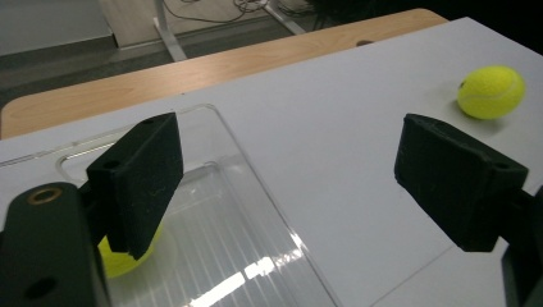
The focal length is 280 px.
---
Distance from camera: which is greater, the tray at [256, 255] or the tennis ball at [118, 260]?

The tray is the farther one.

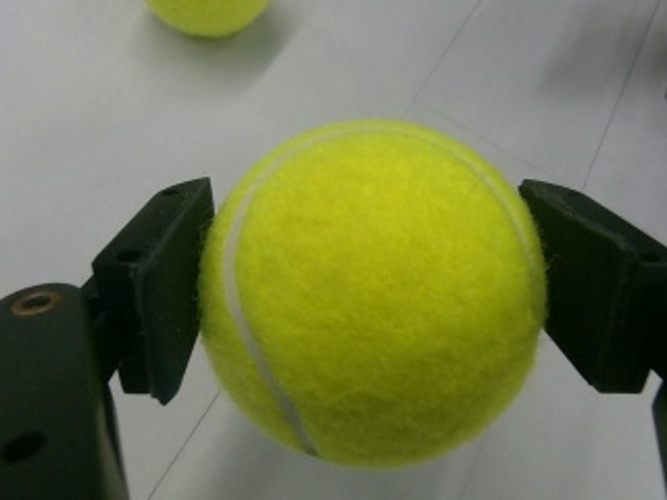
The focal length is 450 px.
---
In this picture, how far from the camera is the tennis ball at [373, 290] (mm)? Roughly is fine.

Close to 78 mm.

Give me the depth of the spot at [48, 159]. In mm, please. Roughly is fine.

Around 185 mm.

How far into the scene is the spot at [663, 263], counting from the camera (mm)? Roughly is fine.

Depth: 74 mm.

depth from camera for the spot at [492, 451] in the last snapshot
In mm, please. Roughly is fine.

The depth is 166 mm.

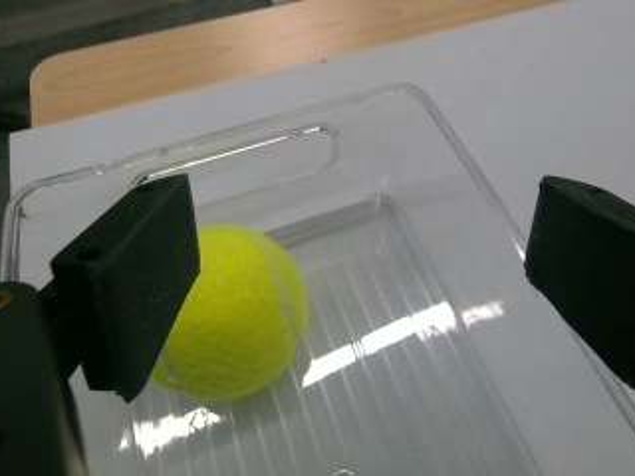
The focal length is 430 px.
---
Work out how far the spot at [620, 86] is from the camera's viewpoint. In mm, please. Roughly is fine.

277 mm, roughly.

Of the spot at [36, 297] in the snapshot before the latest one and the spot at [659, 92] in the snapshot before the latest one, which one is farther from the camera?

The more distant is the spot at [659, 92] in the snapshot before the latest one.

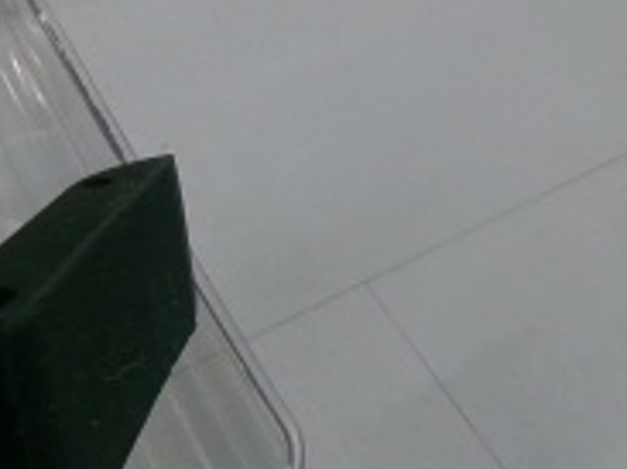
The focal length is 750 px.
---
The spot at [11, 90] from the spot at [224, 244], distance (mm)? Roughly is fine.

My estimate is 100 mm.

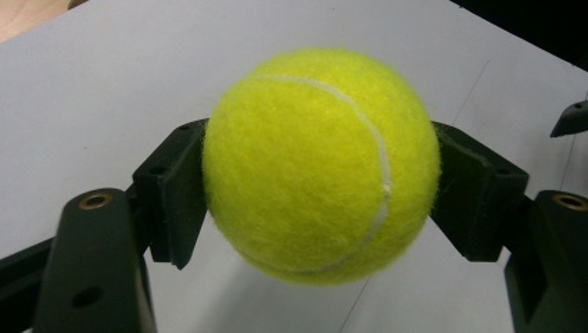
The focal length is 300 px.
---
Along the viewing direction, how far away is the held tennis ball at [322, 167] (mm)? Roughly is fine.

Maybe 72 mm.

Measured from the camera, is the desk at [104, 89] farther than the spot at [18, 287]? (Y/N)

Y

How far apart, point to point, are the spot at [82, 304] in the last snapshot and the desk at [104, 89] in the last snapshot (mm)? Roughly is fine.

Somewhere around 203 mm.

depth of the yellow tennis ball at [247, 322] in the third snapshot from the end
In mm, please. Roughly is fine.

I'd say 145 mm.

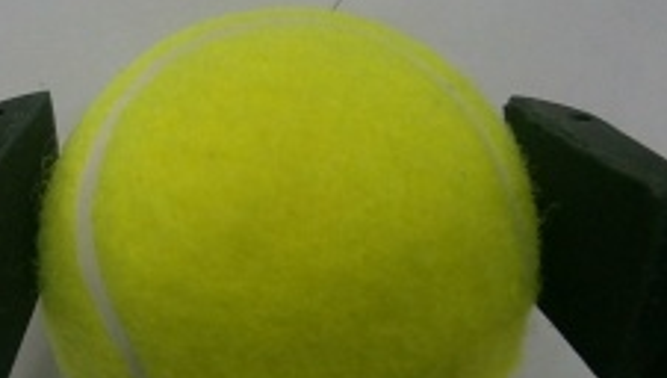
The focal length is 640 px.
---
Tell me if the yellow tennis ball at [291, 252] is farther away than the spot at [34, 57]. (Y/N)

N

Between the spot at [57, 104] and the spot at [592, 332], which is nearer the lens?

The spot at [592, 332] is the nearer one.

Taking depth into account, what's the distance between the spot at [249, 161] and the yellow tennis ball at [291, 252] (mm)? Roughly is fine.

About 12 mm apart.

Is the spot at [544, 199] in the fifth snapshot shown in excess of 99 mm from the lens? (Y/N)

N

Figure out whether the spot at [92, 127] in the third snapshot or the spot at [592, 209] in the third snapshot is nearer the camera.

The spot at [592, 209] in the third snapshot.

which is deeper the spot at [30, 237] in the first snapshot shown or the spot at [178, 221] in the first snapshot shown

The farther one is the spot at [178, 221] in the first snapshot shown.

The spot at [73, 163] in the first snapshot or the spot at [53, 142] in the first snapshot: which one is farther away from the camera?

The spot at [53, 142] in the first snapshot sits farther back.

